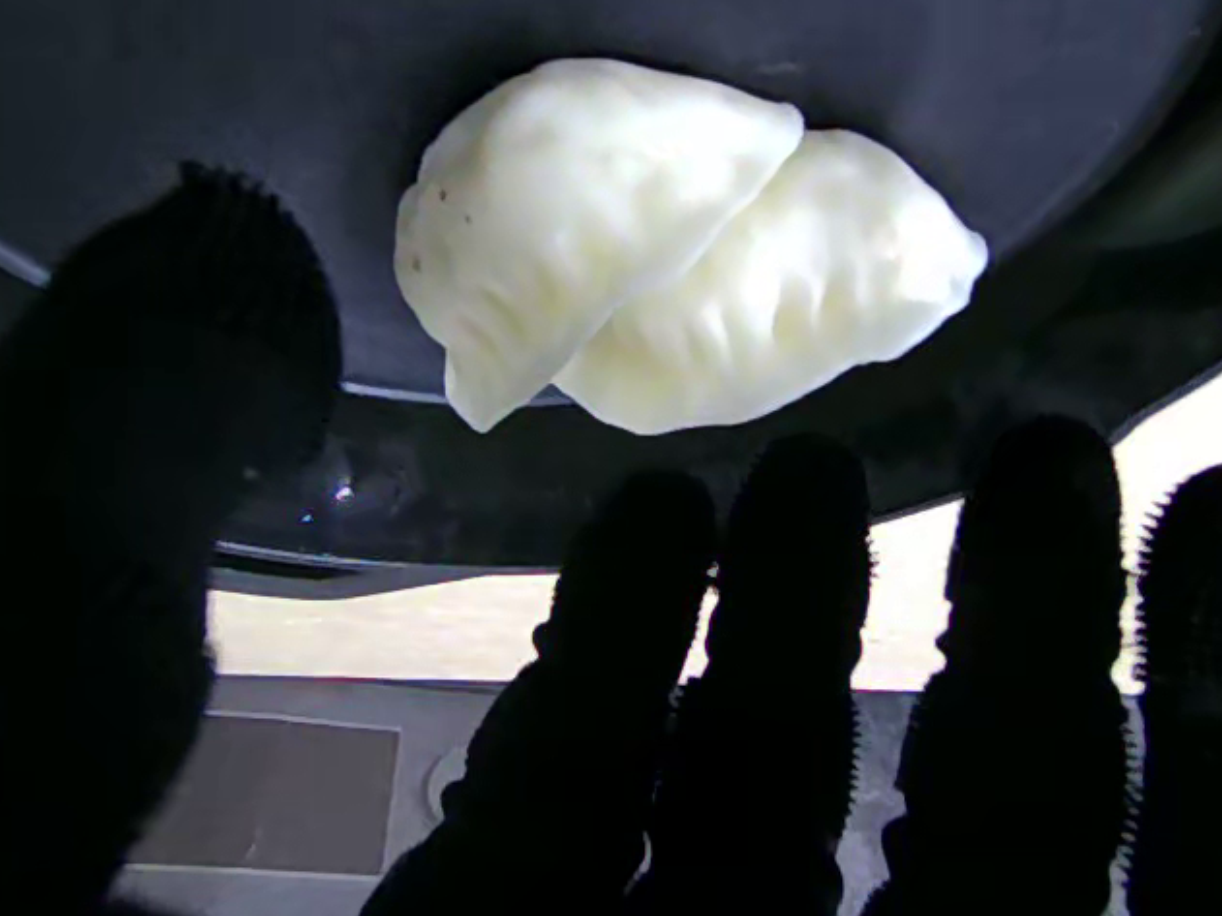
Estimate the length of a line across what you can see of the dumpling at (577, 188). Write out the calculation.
Physical size ≈ 5.3 cm
Edges: (418, 318), (710, 81)
Apparent size = √((710 - 418)² + (318 - 81)²) = 376 px
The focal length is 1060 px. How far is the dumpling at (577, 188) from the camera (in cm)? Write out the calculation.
Depth = focal length × physical size / apparent size = 1060 × 5.3 / 376 = 14.9 cm
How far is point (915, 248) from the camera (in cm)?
15.2
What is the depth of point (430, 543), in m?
0.21
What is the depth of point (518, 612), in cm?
34.2
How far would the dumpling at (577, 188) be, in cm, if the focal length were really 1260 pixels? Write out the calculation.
Depth = focal length × physical size / apparent size = 1260 × 5.3 / 376 = 17.8 cm
